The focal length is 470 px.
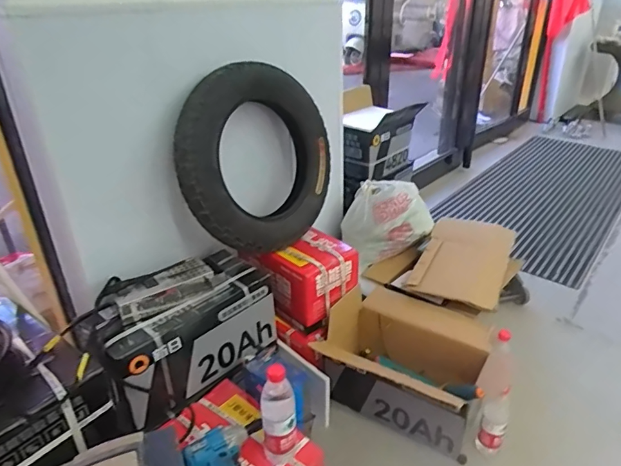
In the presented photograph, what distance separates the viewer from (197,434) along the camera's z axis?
97.5 cm

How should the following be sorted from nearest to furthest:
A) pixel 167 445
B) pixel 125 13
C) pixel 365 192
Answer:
pixel 167 445 < pixel 125 13 < pixel 365 192

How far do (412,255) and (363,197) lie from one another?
0.864ft

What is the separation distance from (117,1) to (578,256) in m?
1.98

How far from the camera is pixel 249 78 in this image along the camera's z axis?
1136mm

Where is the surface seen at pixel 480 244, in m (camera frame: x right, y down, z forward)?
(0.547, 0.037, 1.466)

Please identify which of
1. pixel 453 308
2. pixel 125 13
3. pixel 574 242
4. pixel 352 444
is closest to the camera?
pixel 125 13

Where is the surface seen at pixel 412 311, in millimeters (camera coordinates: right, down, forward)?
(295, 226, 1330)

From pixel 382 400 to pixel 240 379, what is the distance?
0.37 meters

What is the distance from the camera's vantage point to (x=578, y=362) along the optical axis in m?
1.42

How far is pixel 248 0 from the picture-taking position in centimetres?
118.2

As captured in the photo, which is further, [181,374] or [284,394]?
[181,374]

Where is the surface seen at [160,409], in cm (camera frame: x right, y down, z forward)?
(-33.4, 39.4, 106.9)

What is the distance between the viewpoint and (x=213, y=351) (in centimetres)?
109.4

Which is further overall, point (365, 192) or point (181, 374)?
point (365, 192)

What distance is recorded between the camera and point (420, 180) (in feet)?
8.84

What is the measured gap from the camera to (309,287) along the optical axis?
117.4 centimetres

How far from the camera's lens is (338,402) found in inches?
50.31

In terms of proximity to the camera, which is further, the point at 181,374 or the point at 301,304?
the point at 301,304

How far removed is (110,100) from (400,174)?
1104mm

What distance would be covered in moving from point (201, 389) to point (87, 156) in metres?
0.67

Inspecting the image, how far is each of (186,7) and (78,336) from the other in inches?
28.39

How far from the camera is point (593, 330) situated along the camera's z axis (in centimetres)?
155.9
